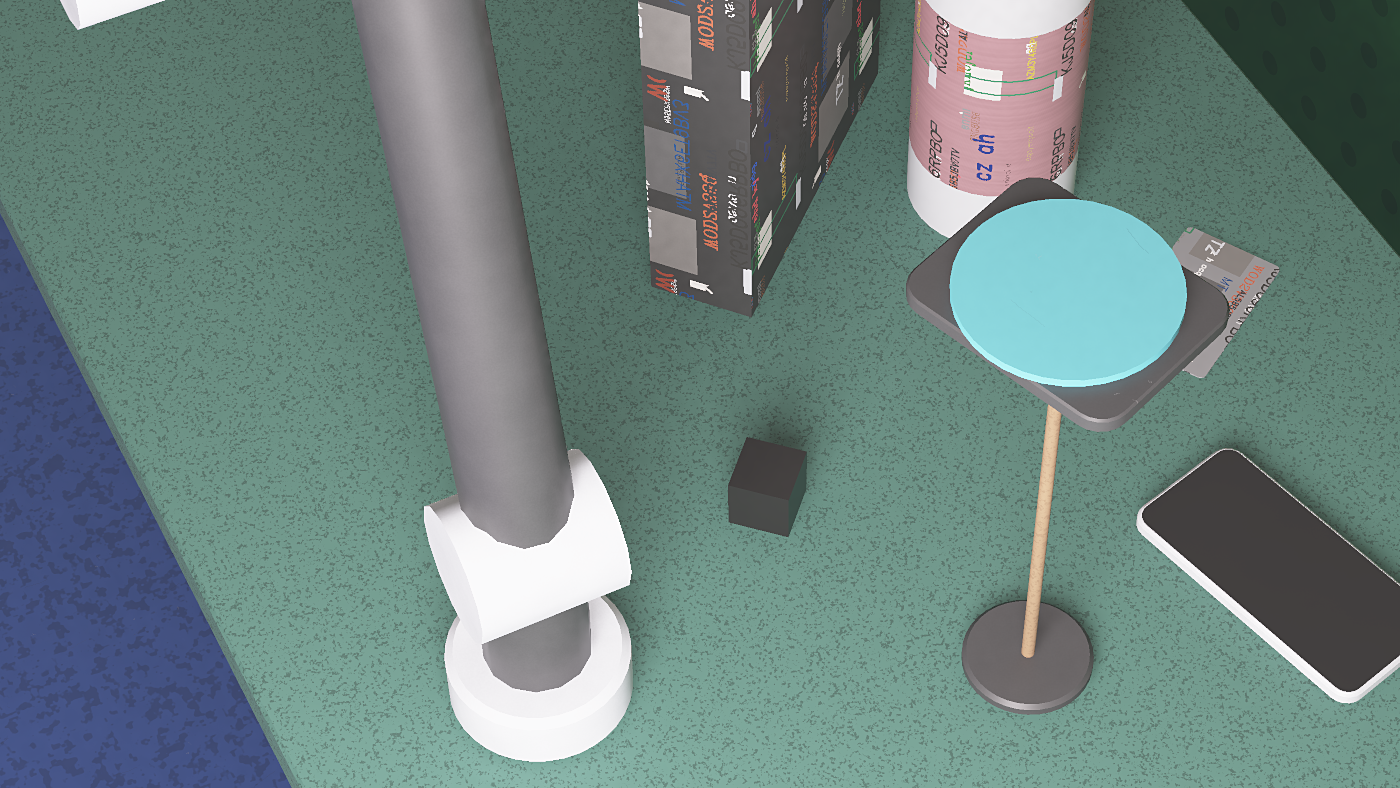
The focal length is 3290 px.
In this picture, how far from the camera is the coaster at (1068, 292)?
A. 0.39 m
B. 1.33 m
C. 0.21 m
D. 0.72 m
=> B. 1.33 m
What's the camera depth reading for the phone at (1281, 572)?
A. 5.45 m
B. 2.92 m
C. 1.57 m
=> C. 1.57 m
The cube at (767, 487) is how far from the camera?
A. 0.91 m
B. 0.52 m
C. 1.57 m
=> C. 1.57 m
Based on this photo, what's the distance between the coaster at (1068, 292) and the phone at (1281, 572)?
A. 0.17 m
B. 0.09 m
C. 0.30 m
=> C. 0.30 m
Distance from camera to the surface at (1293, 565): does it exceed 3 m?
A. No
B. Yes
=> A. No
Estimate the distance that separates the cube at (767, 487) and the surface at (1298, 606).
A. 1.19 m
B. 0.26 m
C. 2.57 m
D. 0.55 m
=> B. 0.26 m
Depth of the surface at (965, 143) from the viewer?
A. 0.37 m
B. 1.65 m
C. 1.00 m
D. 0.61 m
=> B. 1.65 m
